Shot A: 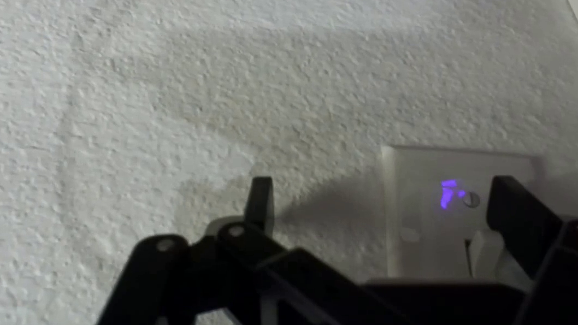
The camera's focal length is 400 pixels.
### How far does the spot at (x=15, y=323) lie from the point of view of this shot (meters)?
Around 0.149 meters.

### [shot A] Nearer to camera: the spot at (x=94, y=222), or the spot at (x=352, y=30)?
That's the spot at (x=94, y=222).

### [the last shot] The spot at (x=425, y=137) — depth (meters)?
The depth is 0.193 meters.

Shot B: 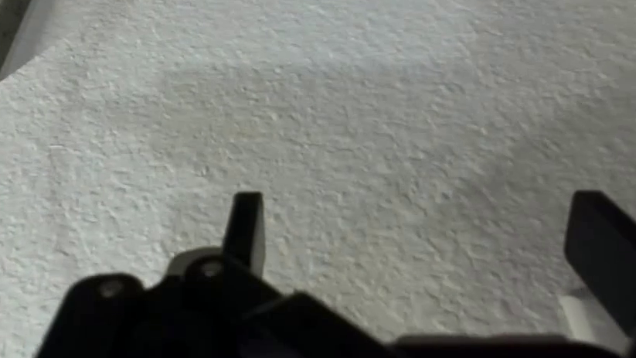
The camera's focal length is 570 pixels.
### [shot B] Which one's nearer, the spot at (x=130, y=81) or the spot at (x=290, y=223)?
The spot at (x=290, y=223) is the nearer one.

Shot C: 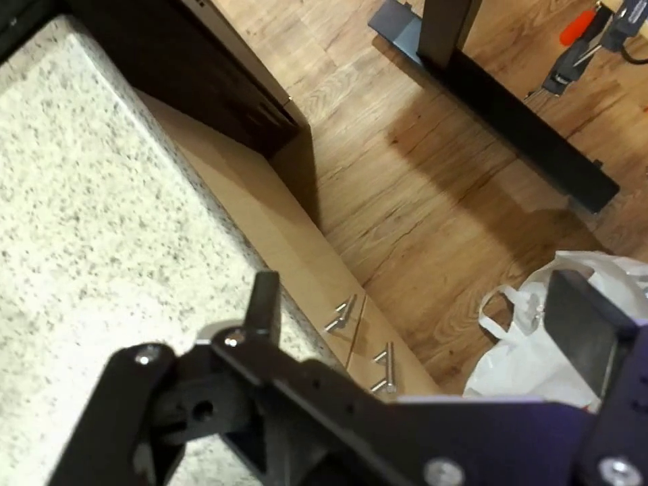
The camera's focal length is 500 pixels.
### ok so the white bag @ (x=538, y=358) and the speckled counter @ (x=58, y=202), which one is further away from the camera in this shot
The white bag, I'd say.

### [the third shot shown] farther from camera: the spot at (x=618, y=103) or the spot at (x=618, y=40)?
The spot at (x=618, y=103), it's more distant.

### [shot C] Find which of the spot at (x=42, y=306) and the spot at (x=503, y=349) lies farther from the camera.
That would be the spot at (x=503, y=349).

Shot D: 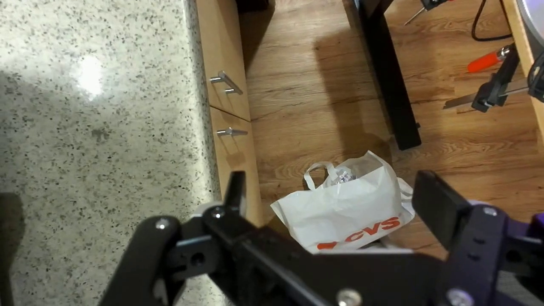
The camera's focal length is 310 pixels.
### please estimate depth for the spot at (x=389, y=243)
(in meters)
Somewhere near 1.070 meters.

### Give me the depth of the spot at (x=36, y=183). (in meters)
Estimated at 0.347 meters.

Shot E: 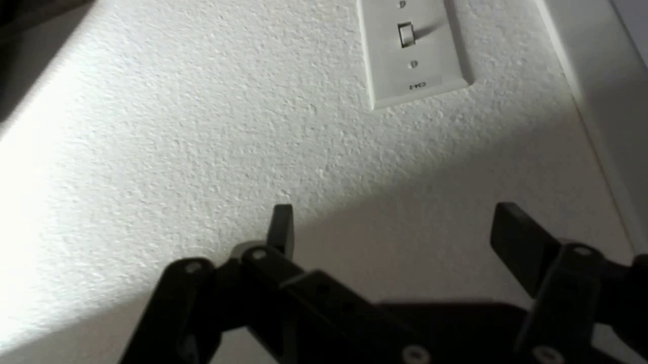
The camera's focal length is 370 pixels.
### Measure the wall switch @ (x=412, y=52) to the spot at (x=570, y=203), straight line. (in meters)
Close to 0.152 meters.

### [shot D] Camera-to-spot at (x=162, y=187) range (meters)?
The camera is 0.339 meters from the spot at (x=162, y=187).

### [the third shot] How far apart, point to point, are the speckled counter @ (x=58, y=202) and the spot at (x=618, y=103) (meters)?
Close to 1.190 meters.

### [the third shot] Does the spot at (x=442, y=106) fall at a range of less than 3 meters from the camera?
Yep

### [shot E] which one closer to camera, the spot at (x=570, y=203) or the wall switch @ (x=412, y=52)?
That would be the spot at (x=570, y=203).

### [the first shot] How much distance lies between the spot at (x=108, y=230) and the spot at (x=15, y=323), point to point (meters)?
Roughly 0.042 meters in a straight line.

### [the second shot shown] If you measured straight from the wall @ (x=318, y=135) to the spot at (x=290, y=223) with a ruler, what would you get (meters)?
Looks like 0.048 meters.

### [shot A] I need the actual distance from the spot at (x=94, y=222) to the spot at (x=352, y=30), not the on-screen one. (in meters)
Estimated: 0.171 meters.

